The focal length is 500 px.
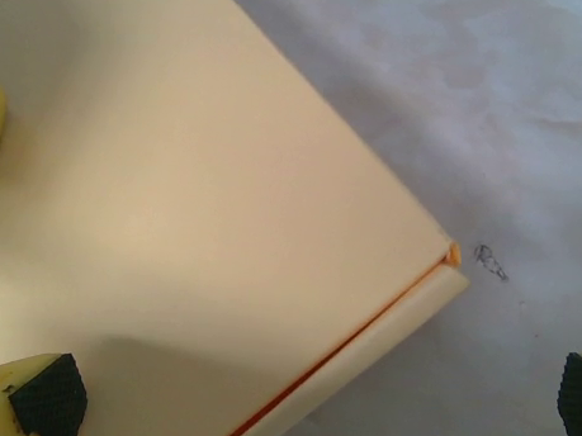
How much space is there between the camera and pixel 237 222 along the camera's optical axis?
4.12 inches

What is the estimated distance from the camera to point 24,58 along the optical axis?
0.121 meters

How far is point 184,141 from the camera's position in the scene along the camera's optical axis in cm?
11.0

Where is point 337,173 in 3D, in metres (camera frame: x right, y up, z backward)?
(0.010, 0.009, -0.103)

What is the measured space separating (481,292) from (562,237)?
27 millimetres

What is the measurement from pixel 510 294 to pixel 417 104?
6.0 centimetres

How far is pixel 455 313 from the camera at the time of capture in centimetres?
13.0

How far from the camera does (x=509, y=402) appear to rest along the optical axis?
0.405 feet

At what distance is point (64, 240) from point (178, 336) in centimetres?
3.1

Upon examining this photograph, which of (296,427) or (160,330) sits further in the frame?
(296,427)

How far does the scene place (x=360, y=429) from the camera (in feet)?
0.417

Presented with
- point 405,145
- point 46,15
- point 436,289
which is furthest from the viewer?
point 405,145

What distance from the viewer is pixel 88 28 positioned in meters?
0.120

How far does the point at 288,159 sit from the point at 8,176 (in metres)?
0.064

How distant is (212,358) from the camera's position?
0.101 meters

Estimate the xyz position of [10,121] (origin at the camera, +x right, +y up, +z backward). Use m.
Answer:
(-0.065, 0.023, -0.118)

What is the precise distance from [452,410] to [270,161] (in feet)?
0.253

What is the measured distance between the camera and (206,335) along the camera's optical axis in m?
0.102

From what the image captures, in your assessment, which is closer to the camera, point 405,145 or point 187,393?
point 187,393

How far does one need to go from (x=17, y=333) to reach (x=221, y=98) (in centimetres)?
6.3

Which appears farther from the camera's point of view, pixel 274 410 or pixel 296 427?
pixel 296 427

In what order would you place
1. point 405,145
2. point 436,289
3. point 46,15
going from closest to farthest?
point 436,289
point 46,15
point 405,145

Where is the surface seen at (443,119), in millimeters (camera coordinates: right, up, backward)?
(45, 29, -144)
